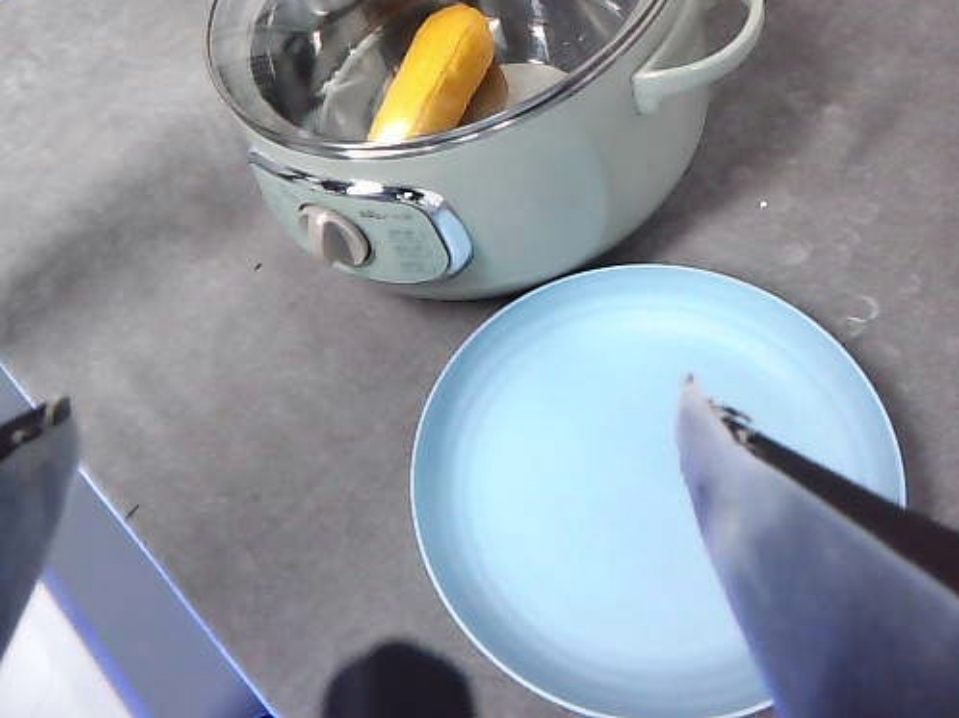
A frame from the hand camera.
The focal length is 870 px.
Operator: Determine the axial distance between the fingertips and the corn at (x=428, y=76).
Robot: About 35.4cm.
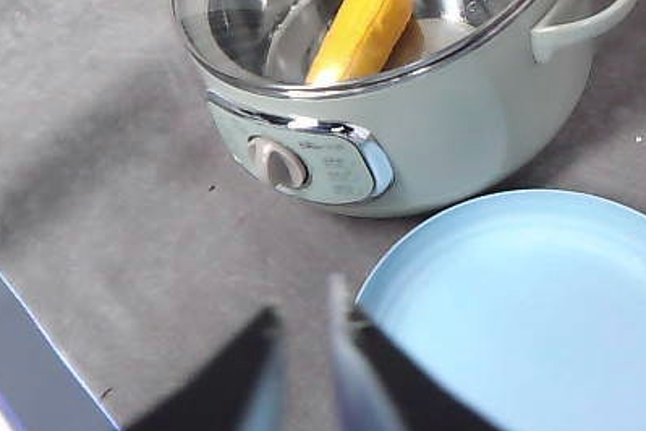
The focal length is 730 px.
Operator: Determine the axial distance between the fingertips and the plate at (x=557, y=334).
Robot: About 21.8cm.
